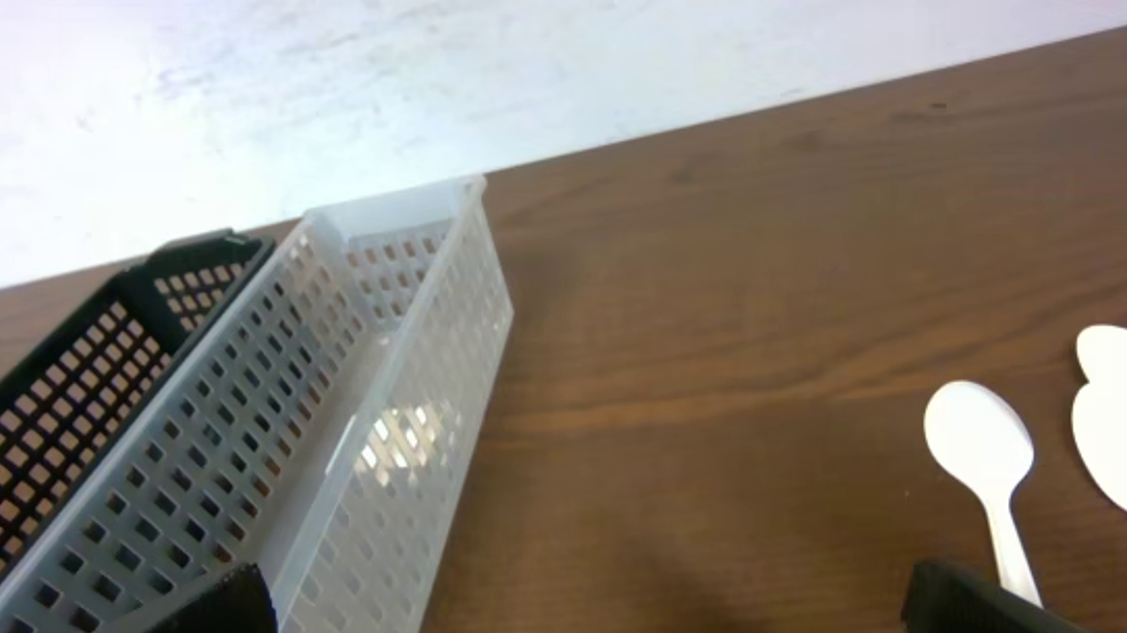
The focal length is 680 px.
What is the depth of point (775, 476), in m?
0.282
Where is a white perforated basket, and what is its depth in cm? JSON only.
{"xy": [287, 463], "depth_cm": 35.2}
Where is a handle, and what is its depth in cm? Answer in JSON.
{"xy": [1011, 561], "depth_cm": 23.0}
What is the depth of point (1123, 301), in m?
0.302
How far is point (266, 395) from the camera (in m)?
0.347
